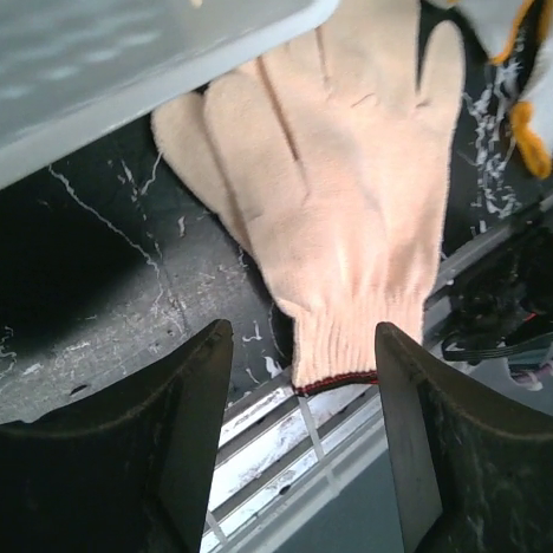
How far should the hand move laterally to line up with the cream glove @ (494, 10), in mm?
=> right 115 mm
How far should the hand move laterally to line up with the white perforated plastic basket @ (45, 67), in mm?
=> left 88 mm
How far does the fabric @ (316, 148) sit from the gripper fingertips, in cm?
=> 9.6 cm
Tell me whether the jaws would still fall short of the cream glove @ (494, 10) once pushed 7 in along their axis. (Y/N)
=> Y
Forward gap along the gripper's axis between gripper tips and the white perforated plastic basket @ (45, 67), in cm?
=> 7.0 cm
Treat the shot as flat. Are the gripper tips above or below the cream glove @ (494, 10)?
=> below
